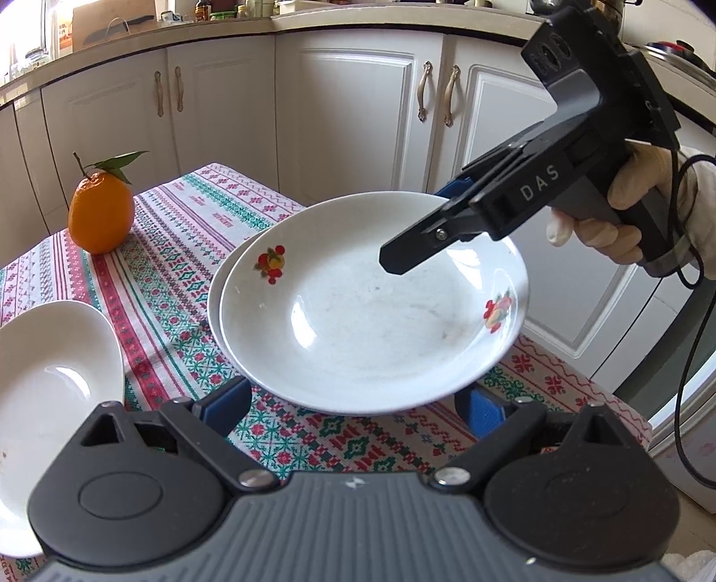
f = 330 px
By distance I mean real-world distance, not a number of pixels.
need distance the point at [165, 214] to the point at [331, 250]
23.4cm
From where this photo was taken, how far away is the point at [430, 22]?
47.6cm
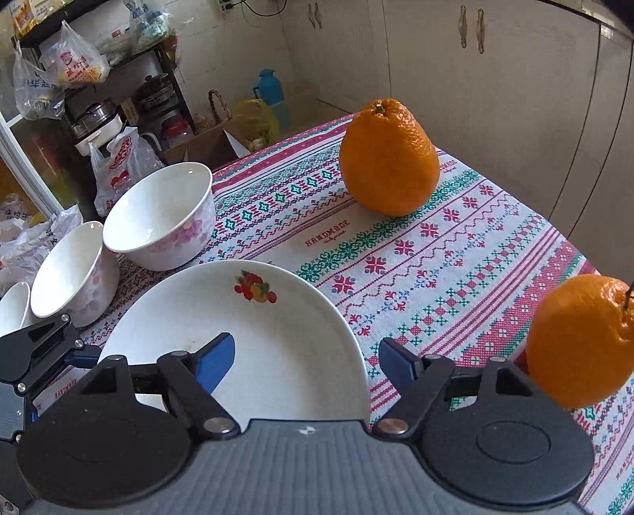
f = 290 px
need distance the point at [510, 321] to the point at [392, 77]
109.6cm
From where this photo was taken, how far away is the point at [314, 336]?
16.6cm
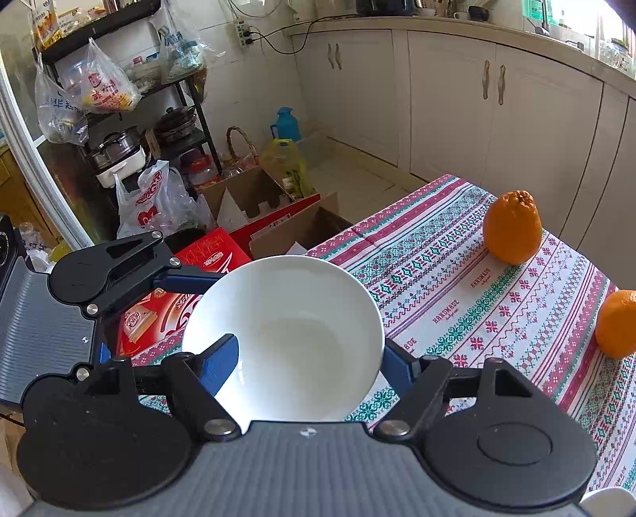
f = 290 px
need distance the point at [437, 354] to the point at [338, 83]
148.7cm
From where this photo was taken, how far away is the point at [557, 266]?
29.7cm
